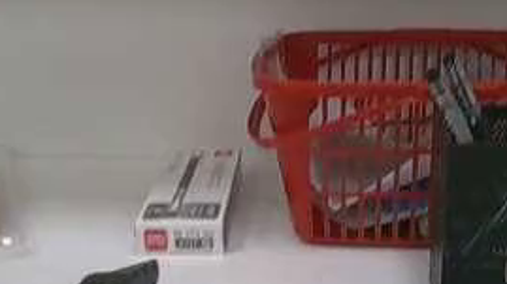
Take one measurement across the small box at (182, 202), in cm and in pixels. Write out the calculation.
True span ≈ 5.8 cm
Opposite edges: (146, 202), (230, 202)
Span in the image = 230 - 146 = 84 px
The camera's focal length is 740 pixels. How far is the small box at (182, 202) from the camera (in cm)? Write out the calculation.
Distance from the camera = focal length · true span / span in the image = 740 · 5.8 / 84 = 51.1 cm
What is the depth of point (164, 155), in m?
0.652
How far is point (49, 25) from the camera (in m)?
0.628
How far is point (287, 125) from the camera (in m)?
0.450
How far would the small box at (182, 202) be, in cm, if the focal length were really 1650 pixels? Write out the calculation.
Distance from the camera = focal length · true span / span in the image = 1650 · 5.8 / 84 = 113.9 cm
